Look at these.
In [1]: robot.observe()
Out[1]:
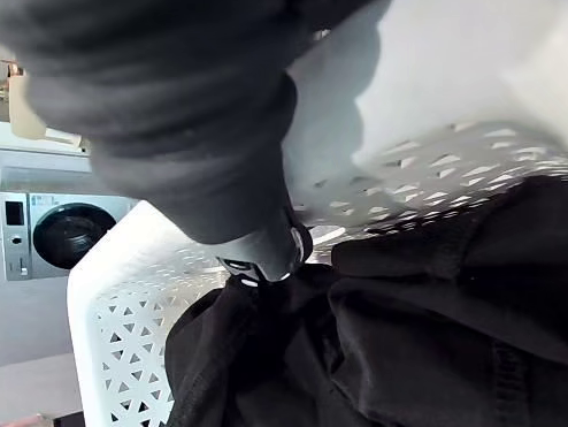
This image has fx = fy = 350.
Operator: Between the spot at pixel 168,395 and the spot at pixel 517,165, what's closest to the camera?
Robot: the spot at pixel 517,165
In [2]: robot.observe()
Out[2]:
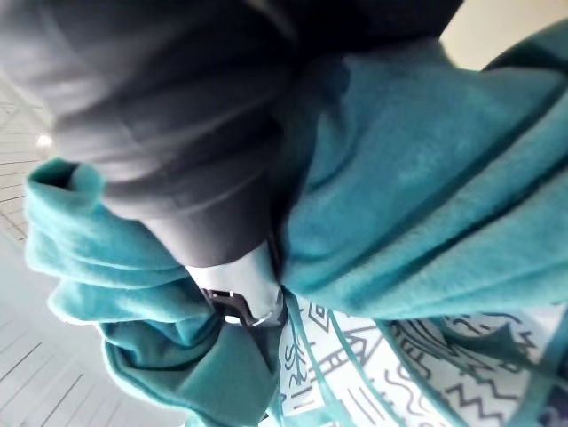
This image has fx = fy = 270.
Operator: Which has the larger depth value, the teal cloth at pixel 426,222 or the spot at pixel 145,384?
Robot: The spot at pixel 145,384 is deeper.
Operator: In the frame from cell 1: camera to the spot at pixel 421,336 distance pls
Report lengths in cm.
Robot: 9.7 cm.
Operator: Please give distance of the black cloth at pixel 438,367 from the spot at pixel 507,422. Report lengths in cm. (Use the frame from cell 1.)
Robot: Best guess: 1.9 cm.
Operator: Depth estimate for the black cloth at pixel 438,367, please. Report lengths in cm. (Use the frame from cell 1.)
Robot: Somewhere near 9.1 cm.
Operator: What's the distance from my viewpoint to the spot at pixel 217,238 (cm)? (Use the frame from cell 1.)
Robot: Around 7.2 cm.
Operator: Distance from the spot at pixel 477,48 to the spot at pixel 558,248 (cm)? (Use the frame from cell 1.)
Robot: Close to 6.3 cm.
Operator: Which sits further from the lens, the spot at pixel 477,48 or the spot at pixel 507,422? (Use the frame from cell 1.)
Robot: The spot at pixel 507,422, I'd say.
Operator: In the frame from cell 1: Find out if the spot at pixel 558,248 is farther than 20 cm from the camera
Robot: Nope.
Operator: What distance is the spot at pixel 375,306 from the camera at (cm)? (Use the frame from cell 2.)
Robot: The camera is 6.9 cm from the spot at pixel 375,306.
